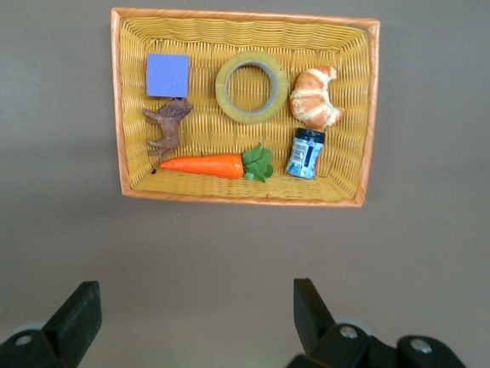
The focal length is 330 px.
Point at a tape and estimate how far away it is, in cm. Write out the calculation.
Pixel: (222, 87)
Opposite edges: (251, 50), (251, 123)
Size in the image = 123 − 50 = 73 px
Real size ≈ 11.0 cm
Depth = focal length × real size ÷ size in the image = 330 × 11.0 ÷ 73 = 49.7 cm
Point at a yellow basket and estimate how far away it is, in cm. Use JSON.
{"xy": [243, 14], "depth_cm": 46.6}
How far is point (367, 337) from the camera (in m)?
0.10
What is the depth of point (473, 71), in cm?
54.8
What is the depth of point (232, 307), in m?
0.63
